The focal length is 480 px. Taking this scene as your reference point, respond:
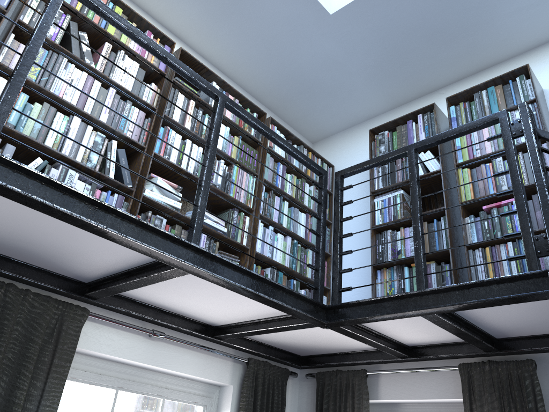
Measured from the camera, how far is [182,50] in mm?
3212

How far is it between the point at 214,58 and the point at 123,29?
1.81m

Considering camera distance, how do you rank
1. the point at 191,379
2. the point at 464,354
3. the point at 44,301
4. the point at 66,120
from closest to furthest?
1. the point at 44,301
2. the point at 66,120
3. the point at 464,354
4. the point at 191,379

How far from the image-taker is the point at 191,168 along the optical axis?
2991 mm

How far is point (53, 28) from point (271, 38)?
1576 millimetres

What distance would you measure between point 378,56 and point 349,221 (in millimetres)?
1318

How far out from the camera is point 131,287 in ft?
7.31

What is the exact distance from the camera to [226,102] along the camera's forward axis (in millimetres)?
2369

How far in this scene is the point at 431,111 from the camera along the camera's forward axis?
352cm

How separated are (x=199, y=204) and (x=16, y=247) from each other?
0.84m

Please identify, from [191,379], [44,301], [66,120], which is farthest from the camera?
[191,379]

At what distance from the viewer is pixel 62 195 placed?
1595 mm

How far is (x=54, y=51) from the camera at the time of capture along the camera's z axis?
2.52 m

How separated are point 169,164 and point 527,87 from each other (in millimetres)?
2304

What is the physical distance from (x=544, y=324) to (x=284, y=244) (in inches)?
66.9

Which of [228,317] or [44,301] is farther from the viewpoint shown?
[228,317]

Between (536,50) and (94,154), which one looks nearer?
(94,154)

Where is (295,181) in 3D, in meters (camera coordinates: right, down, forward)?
(0.17, -0.04, 3.79)

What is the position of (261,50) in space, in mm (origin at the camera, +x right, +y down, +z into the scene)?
(-101, -1055, 3666)

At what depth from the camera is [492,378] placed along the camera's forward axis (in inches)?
102

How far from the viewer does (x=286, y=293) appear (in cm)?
231

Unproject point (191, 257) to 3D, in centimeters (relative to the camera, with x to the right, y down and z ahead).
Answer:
(-34, 29, 193)
